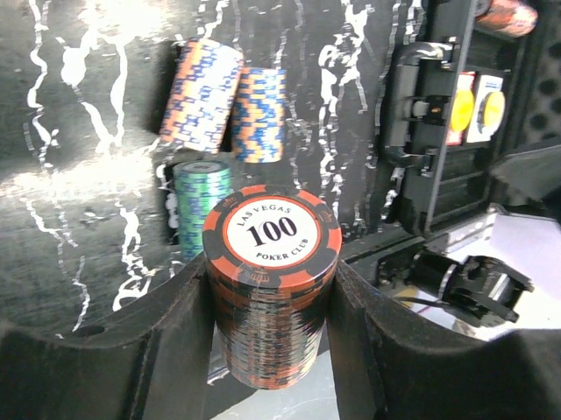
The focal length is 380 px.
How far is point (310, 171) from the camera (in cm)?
37.9
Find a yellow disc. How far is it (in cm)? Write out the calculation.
Pixel: (462, 109)
Edge pixels: (458, 131), (466, 90)
Apparent size = √((466 − 458)² + (131 − 90)²) = 42 px
Real size ≈ 4.9 cm
Distance = focal length × real size ÷ apparent size = 380 × 4.9 ÷ 42 = 44.3 cm
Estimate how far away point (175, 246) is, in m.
0.301
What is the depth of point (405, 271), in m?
0.563
